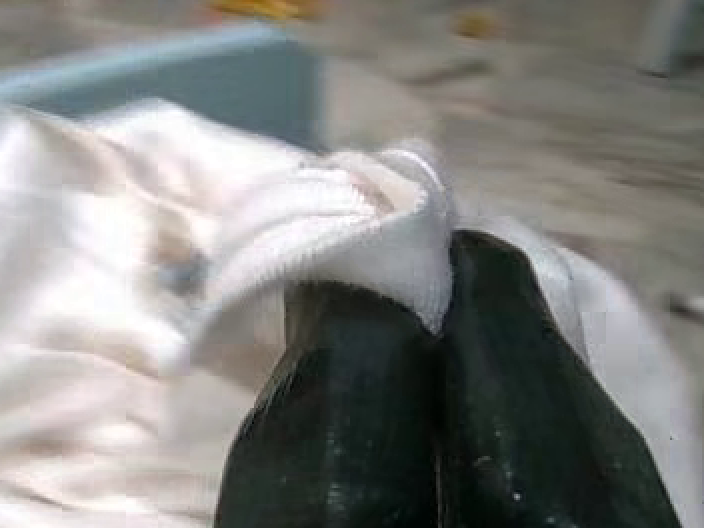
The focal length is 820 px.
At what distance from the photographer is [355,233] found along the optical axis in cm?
7.7

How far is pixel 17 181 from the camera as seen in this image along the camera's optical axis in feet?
0.845

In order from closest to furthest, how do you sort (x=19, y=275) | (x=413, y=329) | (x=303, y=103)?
1. (x=413, y=329)
2. (x=19, y=275)
3. (x=303, y=103)

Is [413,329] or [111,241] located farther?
[111,241]

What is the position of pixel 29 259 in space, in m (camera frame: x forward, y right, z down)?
(0.248, -0.099, -0.002)

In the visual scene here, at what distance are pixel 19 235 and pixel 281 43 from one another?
0.765ft

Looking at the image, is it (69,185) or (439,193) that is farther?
(69,185)

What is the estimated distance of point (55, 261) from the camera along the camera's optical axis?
250 mm

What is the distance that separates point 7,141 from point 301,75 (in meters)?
0.225

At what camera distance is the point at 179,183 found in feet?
0.941

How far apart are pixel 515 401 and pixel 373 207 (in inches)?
1.07

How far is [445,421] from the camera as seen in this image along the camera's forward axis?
0.069 meters

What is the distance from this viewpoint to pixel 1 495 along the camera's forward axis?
0.655ft

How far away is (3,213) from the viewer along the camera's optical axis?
0.251 meters

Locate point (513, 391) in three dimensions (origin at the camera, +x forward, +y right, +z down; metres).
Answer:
(0.066, 0.013, 0.010)

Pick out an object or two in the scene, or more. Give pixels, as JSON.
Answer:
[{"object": "white cloth", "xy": [353, 217]}]

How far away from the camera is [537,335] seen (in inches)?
2.77
